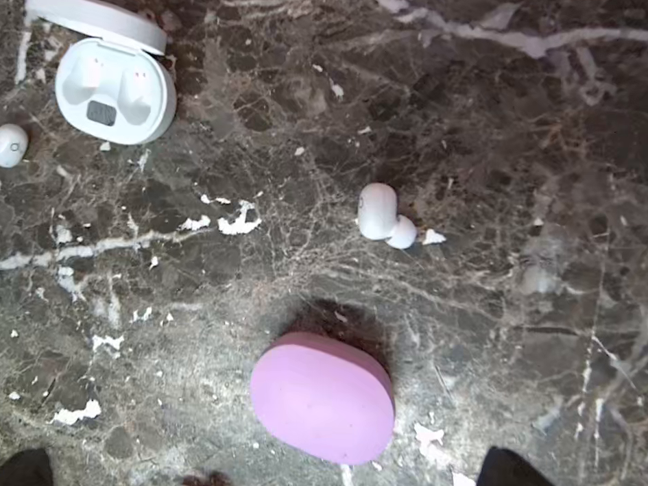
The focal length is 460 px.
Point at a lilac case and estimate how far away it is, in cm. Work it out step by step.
Pixel: (319, 397)
Opposite edges: (254, 367), (394, 426)
Apparent size = √((394 - 254)² + (426 - 367)²) = 152 px
Actual size ≈ 5.8 cm
Depth = focal length · actual size / apparent size = 460 · 5.8 / 152 = 17.6 cm
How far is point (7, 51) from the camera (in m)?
0.248
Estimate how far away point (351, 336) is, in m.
0.203
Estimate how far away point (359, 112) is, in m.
0.196
